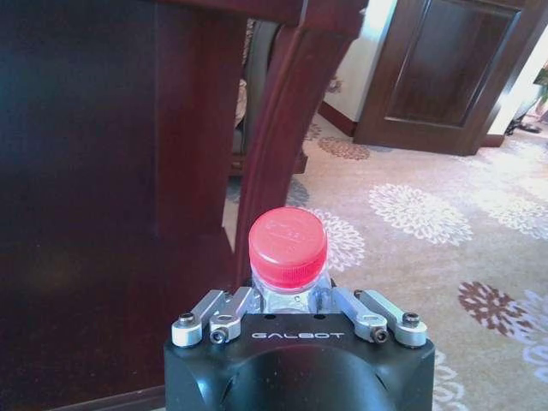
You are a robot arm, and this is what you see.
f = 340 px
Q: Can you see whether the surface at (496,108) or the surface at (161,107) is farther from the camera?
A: surface at (496,108)
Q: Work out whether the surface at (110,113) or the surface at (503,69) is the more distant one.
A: surface at (503,69)
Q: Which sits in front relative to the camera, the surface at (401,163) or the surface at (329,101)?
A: surface at (401,163)
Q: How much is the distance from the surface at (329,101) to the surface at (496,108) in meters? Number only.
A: 1.00
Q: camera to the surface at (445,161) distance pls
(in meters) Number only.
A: 1.98
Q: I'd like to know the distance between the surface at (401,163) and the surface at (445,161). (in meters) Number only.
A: 0.37
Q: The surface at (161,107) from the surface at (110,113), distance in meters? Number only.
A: 0.10
